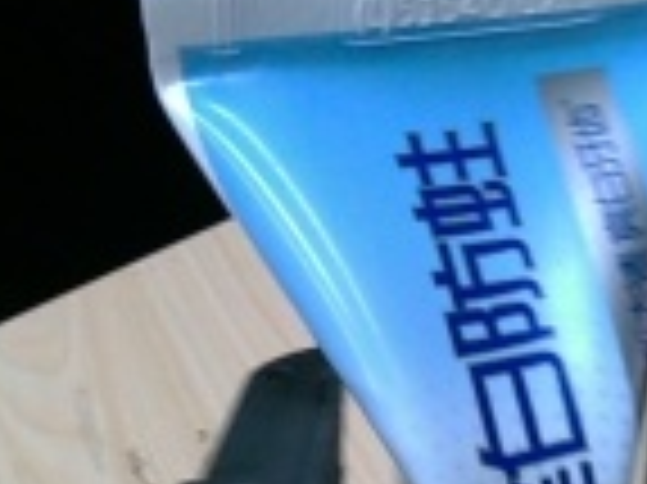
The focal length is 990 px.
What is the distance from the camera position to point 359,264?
0.078 metres

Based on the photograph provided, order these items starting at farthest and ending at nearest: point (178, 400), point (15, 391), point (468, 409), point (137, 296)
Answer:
point (137, 296) → point (15, 391) → point (178, 400) → point (468, 409)

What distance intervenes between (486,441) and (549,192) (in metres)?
0.021

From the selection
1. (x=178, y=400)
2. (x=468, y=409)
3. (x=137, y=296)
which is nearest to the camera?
(x=468, y=409)

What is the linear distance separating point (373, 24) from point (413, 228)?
1.8cm

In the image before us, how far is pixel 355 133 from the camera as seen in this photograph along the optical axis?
3.22 inches

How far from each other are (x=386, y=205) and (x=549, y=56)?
0.020m

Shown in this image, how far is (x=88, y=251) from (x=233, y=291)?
58.1 cm

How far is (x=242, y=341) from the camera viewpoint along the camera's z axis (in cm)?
36.9

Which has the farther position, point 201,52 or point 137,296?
point 137,296

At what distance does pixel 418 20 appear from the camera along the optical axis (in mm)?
84

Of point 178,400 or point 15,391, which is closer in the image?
point 178,400

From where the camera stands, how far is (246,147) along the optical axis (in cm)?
8.1

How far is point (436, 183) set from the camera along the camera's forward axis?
80mm

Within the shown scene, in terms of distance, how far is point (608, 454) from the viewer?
0.075 meters

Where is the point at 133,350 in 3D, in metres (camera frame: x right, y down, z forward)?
(-0.072, 0.042, 0.381)

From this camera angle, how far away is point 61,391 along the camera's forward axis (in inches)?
14.68

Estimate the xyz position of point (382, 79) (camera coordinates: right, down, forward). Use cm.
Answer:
(0.5, -1.3, 8.4)

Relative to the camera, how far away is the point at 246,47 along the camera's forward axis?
0.274 feet

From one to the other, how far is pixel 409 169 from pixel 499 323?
15 millimetres

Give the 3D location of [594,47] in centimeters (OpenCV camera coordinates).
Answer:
(2.4, -1.7, 8.6)

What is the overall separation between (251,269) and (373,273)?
329 millimetres

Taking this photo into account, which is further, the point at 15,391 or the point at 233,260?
the point at 233,260
